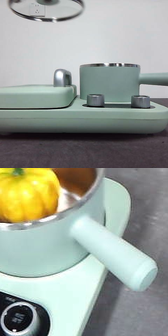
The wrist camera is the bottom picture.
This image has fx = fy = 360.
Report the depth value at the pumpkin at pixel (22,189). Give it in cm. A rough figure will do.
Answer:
38 cm
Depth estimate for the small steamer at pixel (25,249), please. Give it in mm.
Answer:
335 mm
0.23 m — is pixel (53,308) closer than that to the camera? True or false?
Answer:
false
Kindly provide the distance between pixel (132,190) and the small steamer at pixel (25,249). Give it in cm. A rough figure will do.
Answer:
24 cm
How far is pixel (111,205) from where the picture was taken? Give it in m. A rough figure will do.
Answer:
0.43 m
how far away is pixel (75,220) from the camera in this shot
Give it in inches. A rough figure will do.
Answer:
13 in
